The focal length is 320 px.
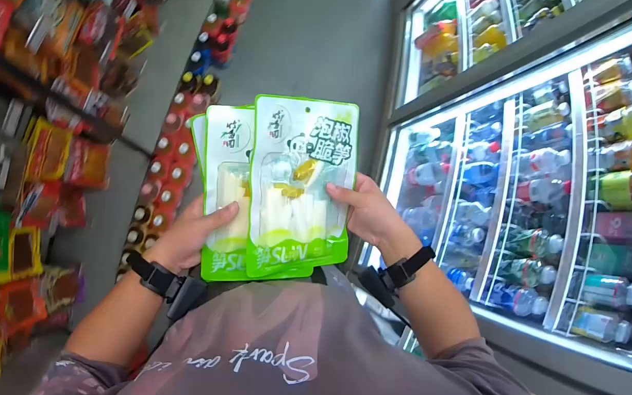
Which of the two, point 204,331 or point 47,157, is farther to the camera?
point 47,157

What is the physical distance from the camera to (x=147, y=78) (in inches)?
44.50

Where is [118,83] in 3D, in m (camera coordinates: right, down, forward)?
(-0.810, -0.477, 1.068)

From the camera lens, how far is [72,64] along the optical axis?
2.173 feet

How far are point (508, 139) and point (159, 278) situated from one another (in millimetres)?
989

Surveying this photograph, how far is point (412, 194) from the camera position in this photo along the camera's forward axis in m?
1.43

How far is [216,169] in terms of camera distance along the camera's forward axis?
1.267 feet

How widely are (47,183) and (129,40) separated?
2.289 feet

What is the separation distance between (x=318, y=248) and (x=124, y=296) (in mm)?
276

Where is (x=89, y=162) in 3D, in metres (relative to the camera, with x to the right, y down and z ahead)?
(-0.897, -0.129, 1.024)

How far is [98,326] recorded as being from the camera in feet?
1.00

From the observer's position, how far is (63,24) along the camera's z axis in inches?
20.58

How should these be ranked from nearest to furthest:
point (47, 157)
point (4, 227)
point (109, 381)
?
point (109, 381) → point (4, 227) → point (47, 157)

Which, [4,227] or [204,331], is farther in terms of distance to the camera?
[4,227]

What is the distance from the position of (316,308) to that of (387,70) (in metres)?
1.60

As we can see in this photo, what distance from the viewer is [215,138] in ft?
1.24

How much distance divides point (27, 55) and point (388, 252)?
34.54 inches

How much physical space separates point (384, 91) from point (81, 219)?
1653 millimetres

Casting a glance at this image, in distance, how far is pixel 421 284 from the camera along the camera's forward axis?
41.4 centimetres

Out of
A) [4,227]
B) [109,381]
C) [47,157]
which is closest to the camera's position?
[109,381]

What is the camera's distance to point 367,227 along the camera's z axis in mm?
452

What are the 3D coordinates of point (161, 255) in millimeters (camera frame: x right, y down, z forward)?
(-193, 78, 366)

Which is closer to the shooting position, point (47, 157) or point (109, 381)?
point (109, 381)
